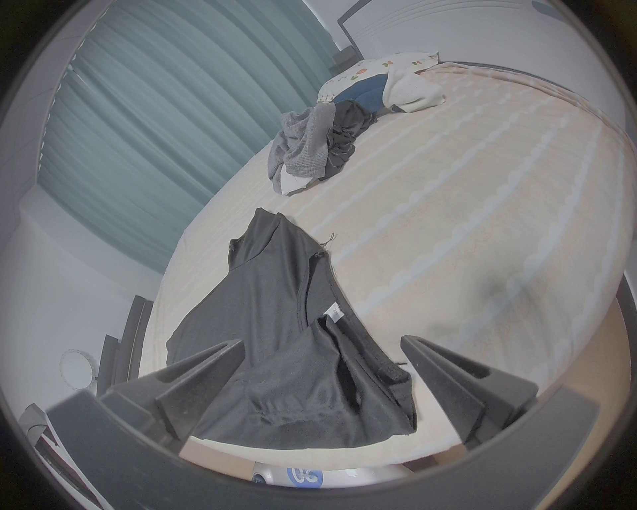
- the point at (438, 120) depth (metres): 0.248
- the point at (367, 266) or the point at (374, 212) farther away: point at (374, 212)
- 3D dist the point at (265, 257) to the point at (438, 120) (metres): 0.448
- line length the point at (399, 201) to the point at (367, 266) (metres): 0.103
